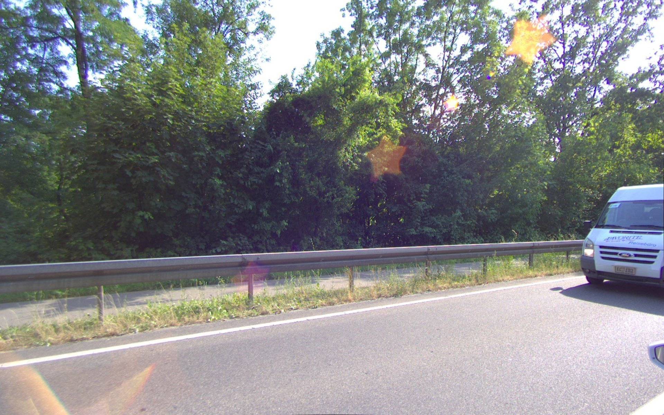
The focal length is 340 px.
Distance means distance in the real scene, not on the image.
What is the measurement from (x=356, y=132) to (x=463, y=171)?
255 inches

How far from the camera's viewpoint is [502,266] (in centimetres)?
821

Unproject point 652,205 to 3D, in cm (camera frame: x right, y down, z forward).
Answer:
(857, -11, 919)

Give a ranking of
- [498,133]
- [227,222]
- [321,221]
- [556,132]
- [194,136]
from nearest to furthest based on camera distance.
1. [194,136]
2. [227,222]
3. [321,221]
4. [498,133]
5. [556,132]

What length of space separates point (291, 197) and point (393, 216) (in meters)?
8.40

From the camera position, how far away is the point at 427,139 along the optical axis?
13922mm

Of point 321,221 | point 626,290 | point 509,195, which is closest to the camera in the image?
point 626,290

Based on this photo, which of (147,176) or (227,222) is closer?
(147,176)

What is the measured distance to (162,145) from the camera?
24.7ft

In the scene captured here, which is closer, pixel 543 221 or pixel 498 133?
pixel 498 133

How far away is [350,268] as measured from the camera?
947cm

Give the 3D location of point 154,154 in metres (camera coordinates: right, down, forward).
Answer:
(-3.96, -1.18, 7.48)

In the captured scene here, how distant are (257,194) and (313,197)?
5.39ft

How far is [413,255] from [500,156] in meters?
9.55

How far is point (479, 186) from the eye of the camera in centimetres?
1400

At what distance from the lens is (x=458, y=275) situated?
7.76m

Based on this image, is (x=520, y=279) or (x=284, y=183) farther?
(x=284, y=183)

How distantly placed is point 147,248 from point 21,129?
894 centimetres

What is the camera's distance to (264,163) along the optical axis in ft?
35.1

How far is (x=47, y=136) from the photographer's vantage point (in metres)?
12.9

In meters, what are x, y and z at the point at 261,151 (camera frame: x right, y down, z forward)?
(-1.88, -1.46, 8.85)

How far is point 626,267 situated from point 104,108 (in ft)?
46.0

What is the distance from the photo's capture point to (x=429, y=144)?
44.6ft
